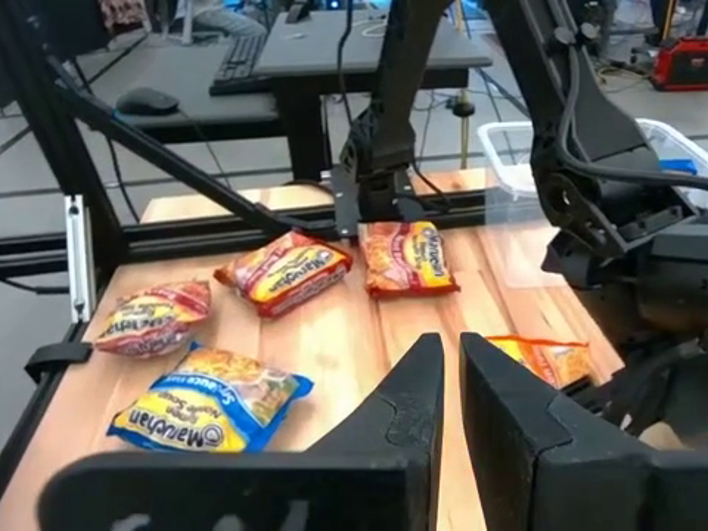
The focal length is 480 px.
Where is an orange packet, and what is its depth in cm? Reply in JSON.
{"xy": [401, 245], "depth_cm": 61.4}
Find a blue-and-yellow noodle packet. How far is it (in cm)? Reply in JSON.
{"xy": [211, 407], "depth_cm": 40.8}
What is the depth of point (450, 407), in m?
0.455
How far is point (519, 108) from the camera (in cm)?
350.6
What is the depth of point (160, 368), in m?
0.496
